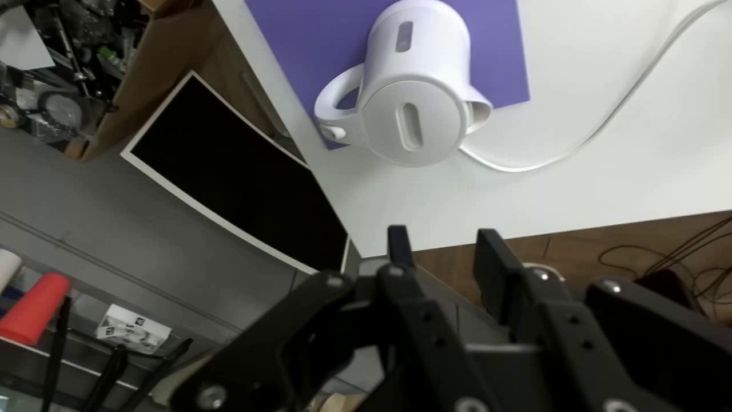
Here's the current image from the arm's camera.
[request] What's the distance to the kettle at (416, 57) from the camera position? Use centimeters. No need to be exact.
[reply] The kettle at (416, 57) sits about 42 cm away.
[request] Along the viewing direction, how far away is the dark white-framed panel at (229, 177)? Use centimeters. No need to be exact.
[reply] I'd say 126 cm.
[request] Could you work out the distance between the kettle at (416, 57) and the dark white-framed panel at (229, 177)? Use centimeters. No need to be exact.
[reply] About 97 cm.
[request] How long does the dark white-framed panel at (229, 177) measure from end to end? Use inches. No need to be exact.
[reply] About 29 in, I think.
